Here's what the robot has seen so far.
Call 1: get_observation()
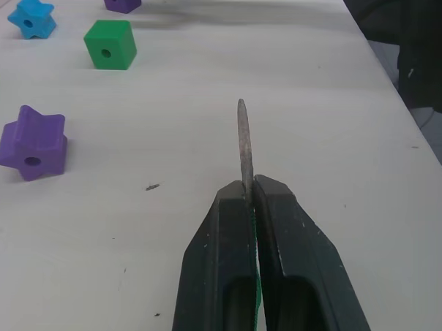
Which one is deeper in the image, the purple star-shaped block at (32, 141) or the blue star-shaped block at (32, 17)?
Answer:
The blue star-shaped block is farther.
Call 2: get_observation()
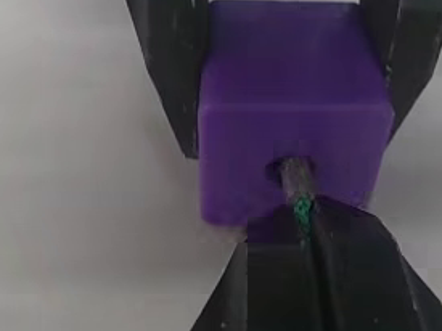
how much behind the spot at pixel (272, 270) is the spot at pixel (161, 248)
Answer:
Looks like 35 mm.
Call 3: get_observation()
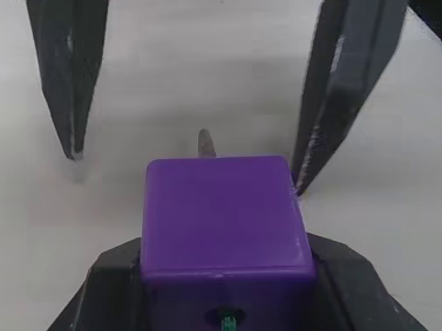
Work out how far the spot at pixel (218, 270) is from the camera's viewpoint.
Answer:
I'd say 74 mm.
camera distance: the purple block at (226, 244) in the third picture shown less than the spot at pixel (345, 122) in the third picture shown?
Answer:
yes
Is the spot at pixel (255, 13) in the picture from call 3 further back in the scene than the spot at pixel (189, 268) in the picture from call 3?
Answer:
yes
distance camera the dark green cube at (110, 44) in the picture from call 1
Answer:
219 mm or so.
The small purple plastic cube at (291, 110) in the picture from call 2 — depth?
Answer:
91 mm, roughly.
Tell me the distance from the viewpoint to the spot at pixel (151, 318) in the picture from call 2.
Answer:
Its depth is about 101 mm.
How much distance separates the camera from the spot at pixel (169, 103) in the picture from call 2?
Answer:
It's roughly 104 mm from the lens.
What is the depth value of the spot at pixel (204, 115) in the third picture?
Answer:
146 mm from the camera.
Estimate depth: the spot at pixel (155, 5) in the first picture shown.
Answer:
Maybe 321 mm.
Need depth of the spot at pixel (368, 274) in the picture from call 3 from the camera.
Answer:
The camera is 74 mm from the spot at pixel (368, 274) in the picture from call 3.
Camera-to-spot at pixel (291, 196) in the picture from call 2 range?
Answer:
Around 96 mm.
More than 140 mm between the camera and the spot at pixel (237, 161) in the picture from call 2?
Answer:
no
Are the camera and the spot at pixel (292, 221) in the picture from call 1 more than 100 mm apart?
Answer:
no
